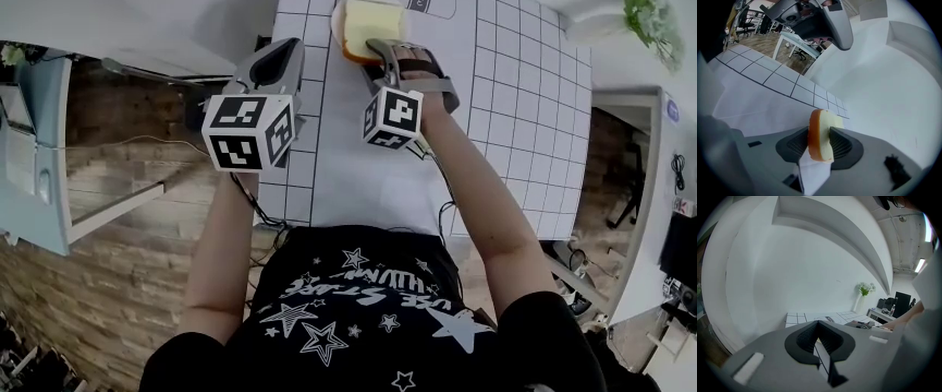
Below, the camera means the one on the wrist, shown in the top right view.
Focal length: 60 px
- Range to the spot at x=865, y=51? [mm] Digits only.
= 280
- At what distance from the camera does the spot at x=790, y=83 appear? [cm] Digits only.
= 14.9
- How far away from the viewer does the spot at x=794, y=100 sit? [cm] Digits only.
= 13.4
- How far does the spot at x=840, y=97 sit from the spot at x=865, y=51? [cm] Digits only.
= 39.4
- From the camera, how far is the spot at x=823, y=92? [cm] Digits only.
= 24.7
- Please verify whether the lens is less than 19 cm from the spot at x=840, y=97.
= No.
